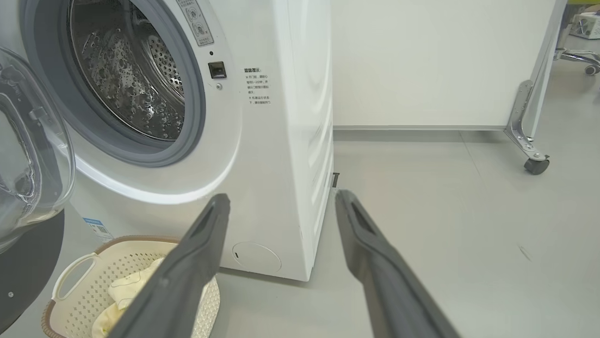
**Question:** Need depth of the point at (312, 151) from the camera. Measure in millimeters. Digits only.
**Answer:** 497

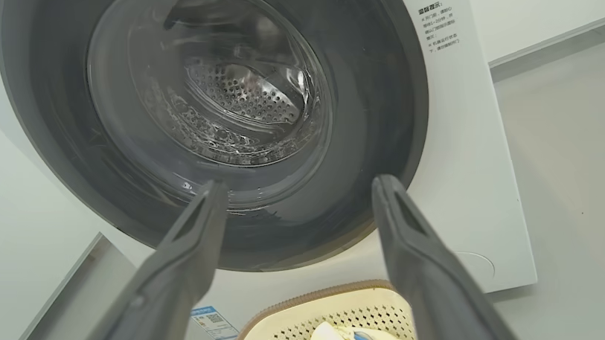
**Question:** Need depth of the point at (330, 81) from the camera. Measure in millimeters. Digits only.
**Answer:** 367

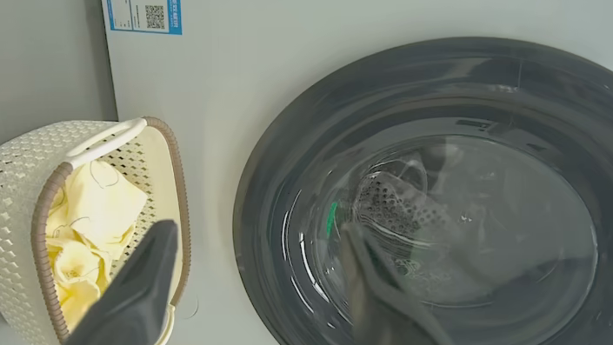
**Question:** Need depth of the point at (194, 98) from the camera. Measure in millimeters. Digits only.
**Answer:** 497

